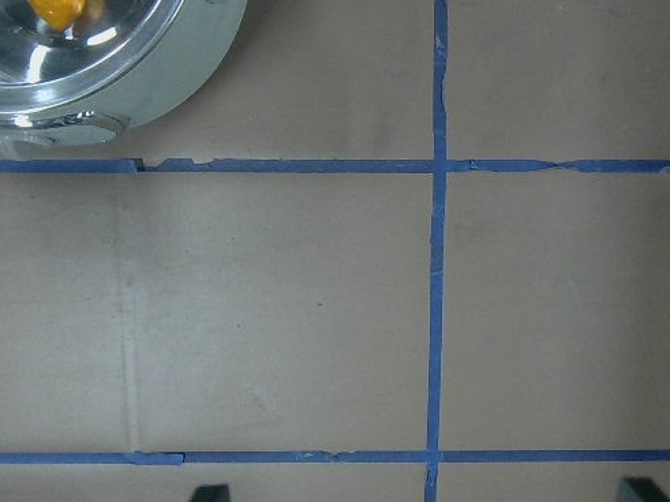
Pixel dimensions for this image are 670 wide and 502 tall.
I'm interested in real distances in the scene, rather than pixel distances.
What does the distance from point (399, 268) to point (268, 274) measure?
104 millimetres

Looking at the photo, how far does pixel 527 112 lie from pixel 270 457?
34.6cm

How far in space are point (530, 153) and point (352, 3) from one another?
0.175 m

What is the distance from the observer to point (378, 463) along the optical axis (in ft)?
1.707

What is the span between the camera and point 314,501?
528 millimetres

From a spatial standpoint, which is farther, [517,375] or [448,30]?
[517,375]

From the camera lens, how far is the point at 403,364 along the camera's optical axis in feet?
1.665

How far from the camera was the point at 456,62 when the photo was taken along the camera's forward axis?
473 mm

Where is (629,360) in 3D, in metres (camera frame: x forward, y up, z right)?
(0.498, -0.090, 0.240)

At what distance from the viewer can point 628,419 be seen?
50.5 cm

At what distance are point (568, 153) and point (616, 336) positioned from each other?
153 millimetres

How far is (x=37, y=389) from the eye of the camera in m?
0.526

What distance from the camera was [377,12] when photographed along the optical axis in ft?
1.547

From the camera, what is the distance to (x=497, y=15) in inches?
18.38

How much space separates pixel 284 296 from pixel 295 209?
70 mm

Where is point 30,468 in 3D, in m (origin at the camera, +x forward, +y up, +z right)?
(0.536, -0.181, -0.252)

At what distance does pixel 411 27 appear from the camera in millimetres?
472

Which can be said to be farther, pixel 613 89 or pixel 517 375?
pixel 517 375

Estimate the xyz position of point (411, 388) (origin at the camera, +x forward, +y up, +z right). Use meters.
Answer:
(0.510, -0.112, 0.062)

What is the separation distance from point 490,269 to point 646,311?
132 millimetres

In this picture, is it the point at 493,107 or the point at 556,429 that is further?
the point at 556,429
